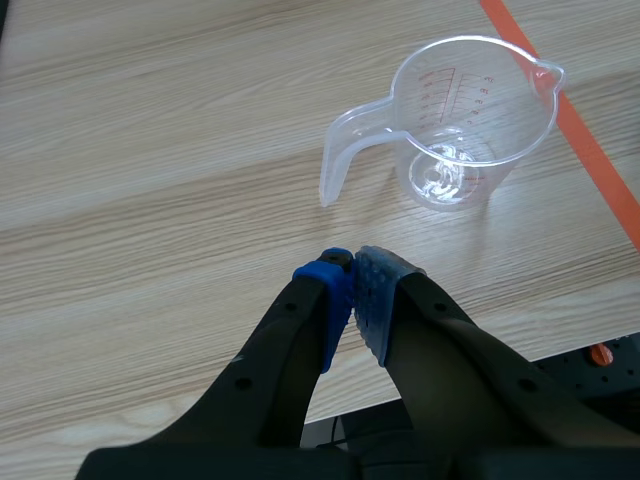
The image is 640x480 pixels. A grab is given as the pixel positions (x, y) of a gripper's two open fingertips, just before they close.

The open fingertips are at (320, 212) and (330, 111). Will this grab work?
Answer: No

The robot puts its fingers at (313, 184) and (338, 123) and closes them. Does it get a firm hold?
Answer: No

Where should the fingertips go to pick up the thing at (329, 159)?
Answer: [[405, 209], [431, 141]]

